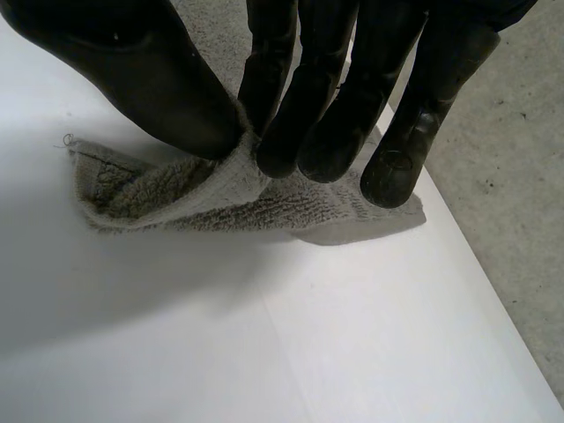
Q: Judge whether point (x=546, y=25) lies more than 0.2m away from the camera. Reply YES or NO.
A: YES
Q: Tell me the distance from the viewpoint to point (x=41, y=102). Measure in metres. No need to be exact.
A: 0.14m
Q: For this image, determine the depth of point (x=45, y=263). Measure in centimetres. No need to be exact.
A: 12cm
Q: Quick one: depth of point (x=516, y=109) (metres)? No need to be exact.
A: 0.55m
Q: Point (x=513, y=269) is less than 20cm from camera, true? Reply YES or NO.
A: NO
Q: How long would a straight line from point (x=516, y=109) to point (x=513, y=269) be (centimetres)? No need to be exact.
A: 26cm
